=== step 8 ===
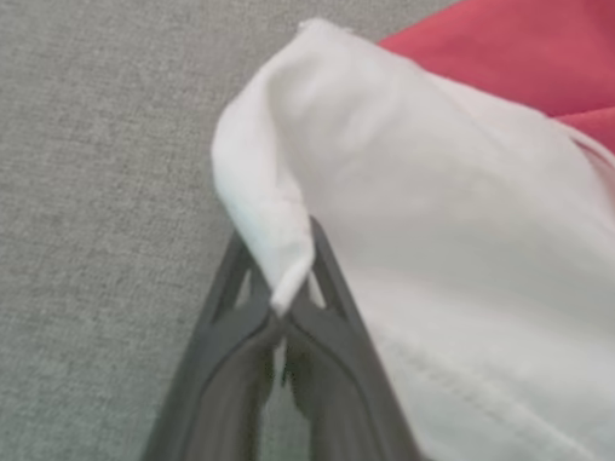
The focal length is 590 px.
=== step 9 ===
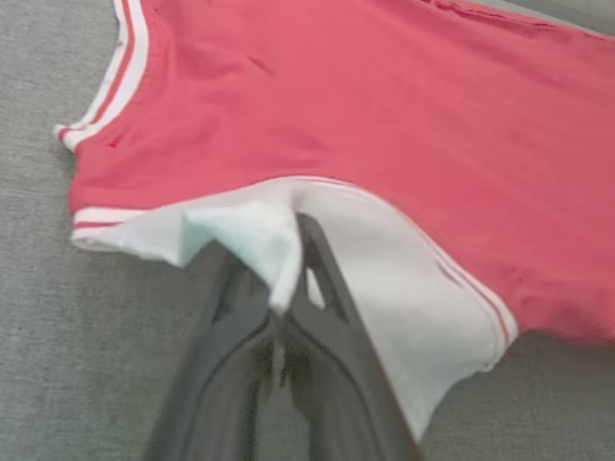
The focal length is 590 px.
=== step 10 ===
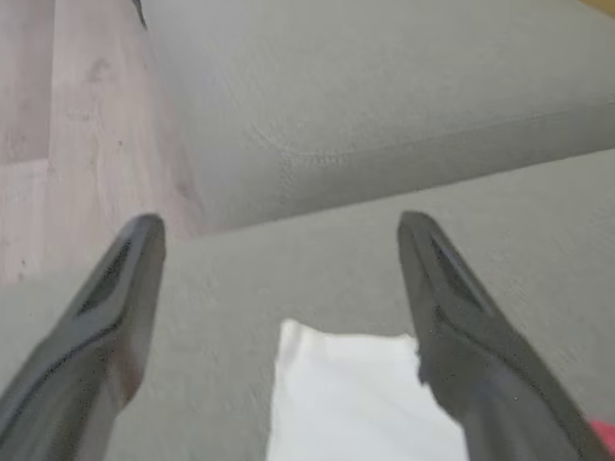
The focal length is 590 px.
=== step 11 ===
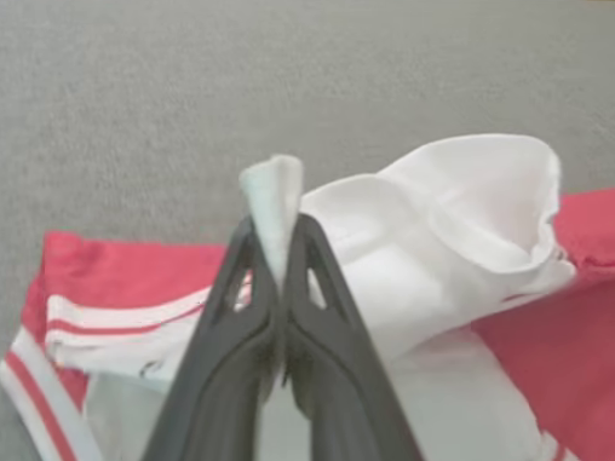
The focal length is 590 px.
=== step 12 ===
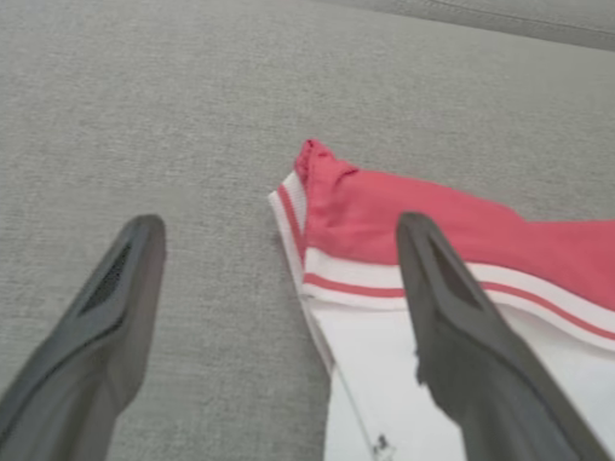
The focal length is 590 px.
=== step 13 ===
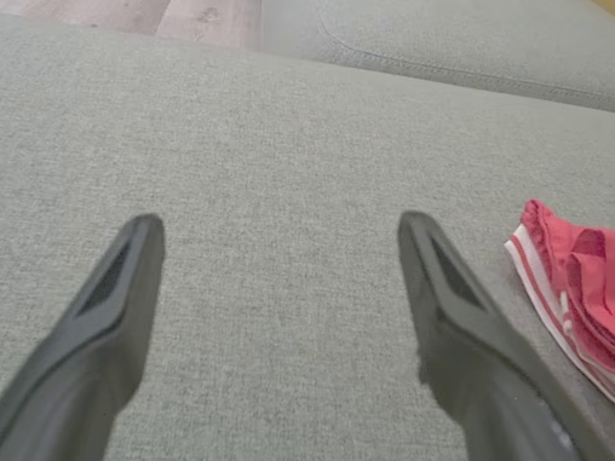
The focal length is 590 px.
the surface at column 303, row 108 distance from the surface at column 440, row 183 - 10.3 cm
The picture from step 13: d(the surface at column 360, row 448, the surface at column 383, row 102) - 26.9 cm
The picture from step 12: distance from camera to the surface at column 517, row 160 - 29.0 cm
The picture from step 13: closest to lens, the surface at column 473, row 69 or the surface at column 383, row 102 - the surface at column 383, row 102
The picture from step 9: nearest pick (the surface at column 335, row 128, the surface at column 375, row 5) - the surface at column 335, row 128
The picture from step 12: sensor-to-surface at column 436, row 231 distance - 10.0 cm
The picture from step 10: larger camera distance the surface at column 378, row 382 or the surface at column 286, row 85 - the surface at column 286, row 85
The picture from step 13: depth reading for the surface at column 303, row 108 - 37.7 cm
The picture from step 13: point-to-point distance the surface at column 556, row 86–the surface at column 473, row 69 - 10.1 cm
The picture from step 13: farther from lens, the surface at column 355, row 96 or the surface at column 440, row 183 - the surface at column 355, row 96
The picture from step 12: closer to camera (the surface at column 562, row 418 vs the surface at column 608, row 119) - the surface at column 562, row 418
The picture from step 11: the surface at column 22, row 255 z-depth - 20.9 cm
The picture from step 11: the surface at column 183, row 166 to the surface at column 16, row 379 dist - 11.0 cm
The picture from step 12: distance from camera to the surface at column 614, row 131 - 33.0 cm
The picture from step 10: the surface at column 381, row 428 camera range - 28.5 cm
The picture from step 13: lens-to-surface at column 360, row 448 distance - 20.6 cm
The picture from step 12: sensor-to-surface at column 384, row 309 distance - 20.1 cm
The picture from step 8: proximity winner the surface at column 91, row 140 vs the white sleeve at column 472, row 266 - the white sleeve at column 472, row 266
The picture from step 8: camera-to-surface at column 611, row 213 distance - 13.4 cm
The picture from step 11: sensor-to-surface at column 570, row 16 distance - 47.3 cm
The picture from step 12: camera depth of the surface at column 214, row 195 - 23.7 cm
